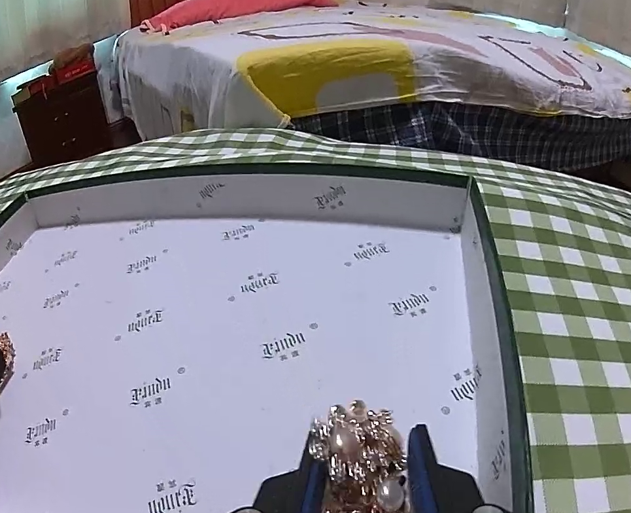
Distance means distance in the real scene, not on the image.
The Euclidean distance from pixel (443, 303) to pixel (212, 127) measures 0.37 meters.
The Euclidean distance from pixel (528, 366) to pixel (278, 322) measures 0.11 meters.
The Euclidean distance from pixel (195, 396) to pixel (550, 510) measures 0.14 meters.
The z-distance from the camera to pixel (291, 281) is 0.19 meters.
Relative to the camera, pixel (195, 396) sits at a depth of 0.14 meters.
